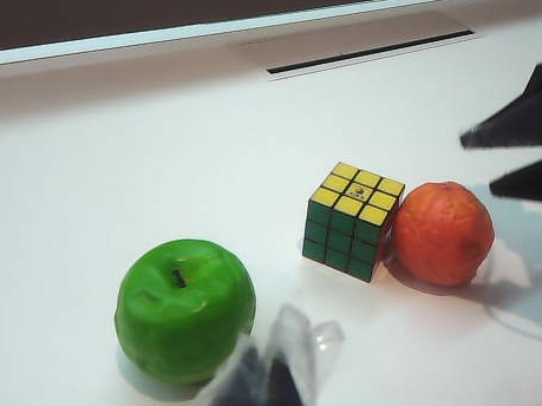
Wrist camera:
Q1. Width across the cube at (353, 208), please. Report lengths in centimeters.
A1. 6.1 centimeters

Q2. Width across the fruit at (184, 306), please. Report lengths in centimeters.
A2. 7.3 centimeters

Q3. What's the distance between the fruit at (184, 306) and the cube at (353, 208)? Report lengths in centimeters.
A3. 14.3 centimeters

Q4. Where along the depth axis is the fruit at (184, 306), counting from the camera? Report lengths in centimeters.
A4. 28.5 centimeters

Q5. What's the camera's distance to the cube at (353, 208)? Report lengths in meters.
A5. 0.382 meters

